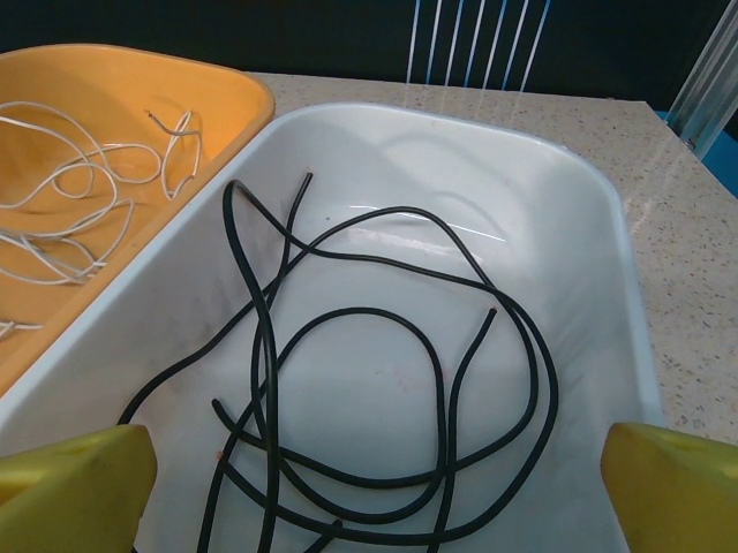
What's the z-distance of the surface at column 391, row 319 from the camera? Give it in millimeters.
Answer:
Around 215 mm
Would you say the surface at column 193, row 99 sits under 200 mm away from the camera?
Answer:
No
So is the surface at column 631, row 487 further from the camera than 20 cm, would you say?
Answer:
No
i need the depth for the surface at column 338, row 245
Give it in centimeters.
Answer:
Around 24.6 cm
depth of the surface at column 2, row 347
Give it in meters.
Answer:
Around 0.189 m
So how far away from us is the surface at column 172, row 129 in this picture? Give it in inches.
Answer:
Around 11.2 in
